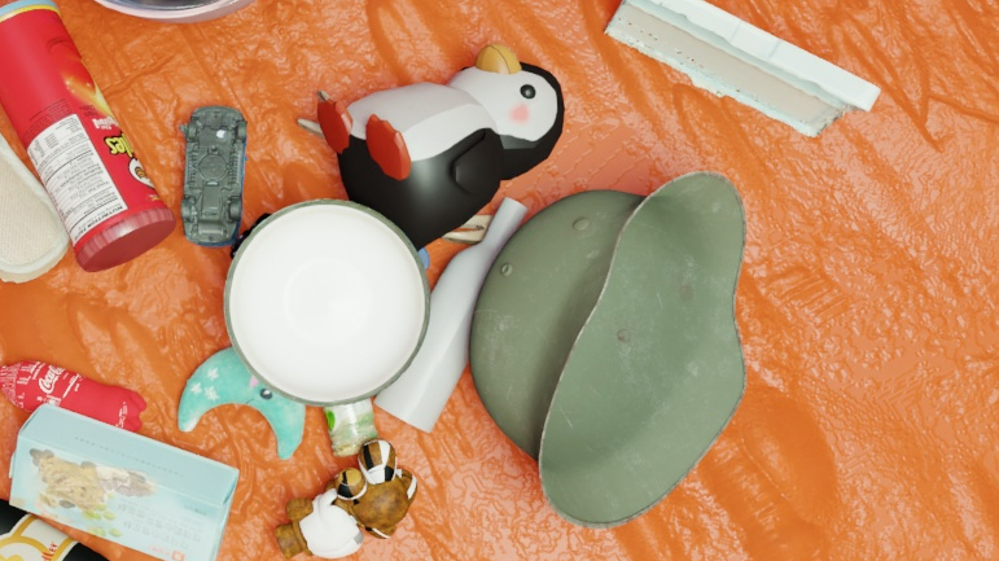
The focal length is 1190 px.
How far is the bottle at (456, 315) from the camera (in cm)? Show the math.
Endpoints: (515, 201), (401, 420)
Actual size: about 19.9 cm
Size in pixels = sqrt((515 - 401)^2 + (420 - 201)^2) = 247 px
Distance from the camera = focal length * actual size / size in pixels = 1190 * 19.9 / 247 = 95.9 cm
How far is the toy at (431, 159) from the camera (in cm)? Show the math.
Endpoints: (350, 199), (547, 70)
Actual size: about 18.7 cm
Size in pixels = sqrt((547 - 350)^2 + (199 - 70)^2) = 235 px
Distance from the camera = focal length * actual size / size in pixels = 1190 * 18.7 / 235 = 94.7 cm
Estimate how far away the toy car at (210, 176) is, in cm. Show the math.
Endpoints: (213, 105), (213, 247)
Actual size: about 11.8 cm
Size in pixels = 247 - 105 = 142 px
Distance from the camera = focal length * actual size / size in pixels = 1190 * 11.8 / 142 = 98.9 cm
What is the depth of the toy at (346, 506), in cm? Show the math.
Endpoints: (287, 557), (404, 469)
Actual size: about 11.6 cm
Size in pixels = sqrt((404 - 287)^2 + (557 - 469)^2) = 146 px
Distance from the camera = focal length * actual size / size in pixels = 1190 * 11.6 / 146 = 94.5 cm
